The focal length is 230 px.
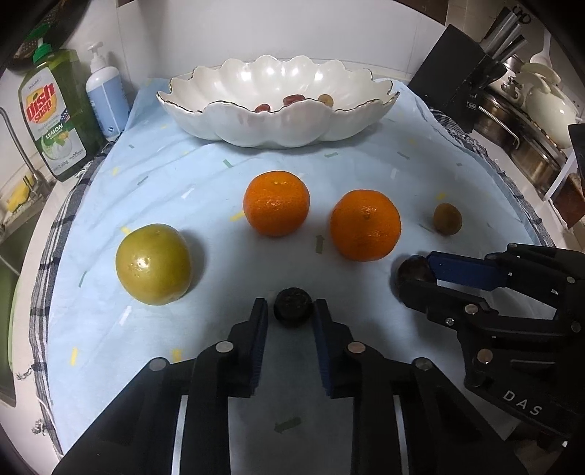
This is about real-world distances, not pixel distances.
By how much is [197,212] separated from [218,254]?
46 mm

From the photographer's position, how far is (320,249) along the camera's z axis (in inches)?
5.90

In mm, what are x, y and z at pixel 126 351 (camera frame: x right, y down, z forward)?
(-102, 64, 102)

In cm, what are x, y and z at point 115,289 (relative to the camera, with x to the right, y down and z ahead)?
(-12.5, 2.9, 12.3)

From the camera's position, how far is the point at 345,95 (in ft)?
0.869

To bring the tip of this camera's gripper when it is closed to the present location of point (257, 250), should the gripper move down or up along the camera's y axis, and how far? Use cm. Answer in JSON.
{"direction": "up", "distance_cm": 3.3}

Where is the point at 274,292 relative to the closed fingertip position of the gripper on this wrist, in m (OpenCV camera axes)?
(-0.009, -0.009, 0.002)

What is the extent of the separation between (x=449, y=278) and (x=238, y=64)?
407 millimetres

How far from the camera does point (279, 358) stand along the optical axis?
11.2 centimetres

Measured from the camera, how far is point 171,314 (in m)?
0.120

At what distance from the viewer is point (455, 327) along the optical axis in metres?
0.082

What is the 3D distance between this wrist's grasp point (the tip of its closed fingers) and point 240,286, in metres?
0.033

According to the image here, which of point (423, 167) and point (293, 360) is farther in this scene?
point (423, 167)

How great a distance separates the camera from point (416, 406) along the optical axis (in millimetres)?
50

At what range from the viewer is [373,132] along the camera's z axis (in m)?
0.246

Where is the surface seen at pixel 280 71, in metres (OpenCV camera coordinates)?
(-0.016, -0.298, 0.292)

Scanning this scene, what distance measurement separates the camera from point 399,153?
22.2cm

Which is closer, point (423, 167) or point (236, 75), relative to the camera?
point (423, 167)

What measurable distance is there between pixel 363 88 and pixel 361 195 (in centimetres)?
22.9

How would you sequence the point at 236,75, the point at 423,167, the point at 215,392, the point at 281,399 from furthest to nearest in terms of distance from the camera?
the point at 236,75 > the point at 423,167 > the point at 281,399 > the point at 215,392

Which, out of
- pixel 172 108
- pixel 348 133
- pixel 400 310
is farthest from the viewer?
pixel 348 133

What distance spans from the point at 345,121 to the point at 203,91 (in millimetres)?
230

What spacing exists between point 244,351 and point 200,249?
90 mm

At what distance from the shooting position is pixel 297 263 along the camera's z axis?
144mm

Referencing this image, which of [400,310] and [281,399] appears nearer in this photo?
[281,399]

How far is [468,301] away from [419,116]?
39.1 centimetres

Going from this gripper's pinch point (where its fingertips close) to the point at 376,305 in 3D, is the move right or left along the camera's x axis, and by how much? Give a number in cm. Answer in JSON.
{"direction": "right", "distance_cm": 5.3}
